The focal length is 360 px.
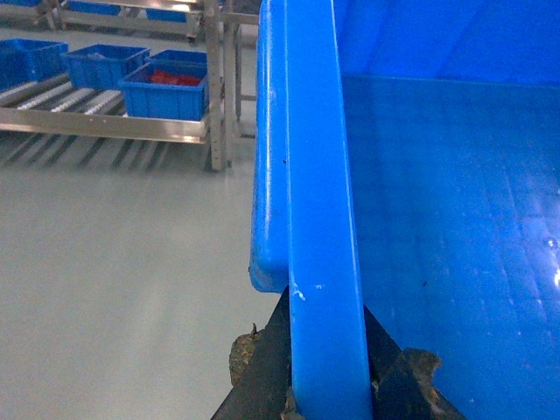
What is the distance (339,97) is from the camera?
0.088 m

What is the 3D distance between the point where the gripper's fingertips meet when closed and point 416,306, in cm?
15.6

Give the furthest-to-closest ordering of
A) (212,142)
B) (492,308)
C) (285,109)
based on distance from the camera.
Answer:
(212,142), (492,308), (285,109)

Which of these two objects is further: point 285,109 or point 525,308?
point 525,308

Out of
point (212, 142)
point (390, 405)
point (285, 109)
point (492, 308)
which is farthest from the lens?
point (212, 142)

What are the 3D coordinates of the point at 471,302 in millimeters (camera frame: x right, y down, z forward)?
(124, 58, 238)

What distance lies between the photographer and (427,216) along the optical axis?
0.831 ft

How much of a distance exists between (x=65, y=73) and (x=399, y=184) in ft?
7.128

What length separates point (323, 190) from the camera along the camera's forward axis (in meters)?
0.078

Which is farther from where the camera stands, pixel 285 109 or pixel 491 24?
pixel 491 24

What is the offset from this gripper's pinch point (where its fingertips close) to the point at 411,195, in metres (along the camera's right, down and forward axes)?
(0.083, -0.039, 0.164)

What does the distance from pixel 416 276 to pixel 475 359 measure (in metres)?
0.061

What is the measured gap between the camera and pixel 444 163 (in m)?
0.271

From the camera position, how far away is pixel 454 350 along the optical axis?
219 mm

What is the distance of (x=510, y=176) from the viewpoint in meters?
0.268

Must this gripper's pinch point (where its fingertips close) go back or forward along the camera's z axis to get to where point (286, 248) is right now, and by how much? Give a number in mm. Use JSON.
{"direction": "back", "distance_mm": 23}

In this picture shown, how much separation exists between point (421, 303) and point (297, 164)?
18.8 cm

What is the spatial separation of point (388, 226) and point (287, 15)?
191mm

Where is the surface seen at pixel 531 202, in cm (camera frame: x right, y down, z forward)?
(18.5, -1.1, 26.6)

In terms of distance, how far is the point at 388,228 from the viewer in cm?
26.2

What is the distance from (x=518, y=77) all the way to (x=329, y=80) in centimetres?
30.8

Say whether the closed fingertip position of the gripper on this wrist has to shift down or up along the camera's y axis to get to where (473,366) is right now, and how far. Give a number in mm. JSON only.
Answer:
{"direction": "down", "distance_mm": 70}

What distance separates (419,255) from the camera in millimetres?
250

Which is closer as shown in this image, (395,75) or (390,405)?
(390,405)

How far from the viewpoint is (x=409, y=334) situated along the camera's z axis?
0.222 meters

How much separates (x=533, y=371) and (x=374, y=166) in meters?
0.175

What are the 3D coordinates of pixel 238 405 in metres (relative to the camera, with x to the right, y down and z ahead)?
(-0.009, 0.033, 0.061)
